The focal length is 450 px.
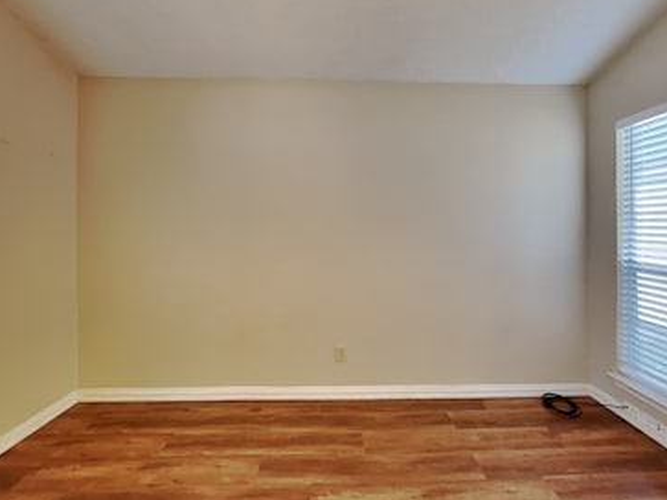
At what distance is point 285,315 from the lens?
3.29 metres

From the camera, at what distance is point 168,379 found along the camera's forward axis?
10.8ft

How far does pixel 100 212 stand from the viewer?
321cm

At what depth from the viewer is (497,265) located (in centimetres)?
326

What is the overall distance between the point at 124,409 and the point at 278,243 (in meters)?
1.53

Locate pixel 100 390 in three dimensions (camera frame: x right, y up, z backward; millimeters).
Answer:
(-1650, -981, -3290)

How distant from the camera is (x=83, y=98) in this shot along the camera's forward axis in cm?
316

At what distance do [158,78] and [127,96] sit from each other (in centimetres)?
26

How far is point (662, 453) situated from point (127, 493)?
2838 millimetres

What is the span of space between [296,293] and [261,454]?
1.10 meters

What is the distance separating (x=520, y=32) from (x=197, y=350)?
9.82 ft

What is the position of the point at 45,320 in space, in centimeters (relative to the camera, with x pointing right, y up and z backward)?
(-183, -43, -293)

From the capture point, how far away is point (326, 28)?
2573mm

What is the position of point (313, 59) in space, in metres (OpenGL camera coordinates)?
(-0.13, 1.27, -2.89)

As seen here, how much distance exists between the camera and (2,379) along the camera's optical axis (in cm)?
260

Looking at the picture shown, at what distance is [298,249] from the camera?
10.7ft

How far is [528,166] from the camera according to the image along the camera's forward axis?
3.21 m

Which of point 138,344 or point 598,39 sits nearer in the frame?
point 598,39

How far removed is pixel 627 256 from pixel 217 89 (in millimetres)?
3037

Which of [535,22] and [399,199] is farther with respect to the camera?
[399,199]

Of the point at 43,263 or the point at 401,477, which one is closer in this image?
the point at 401,477
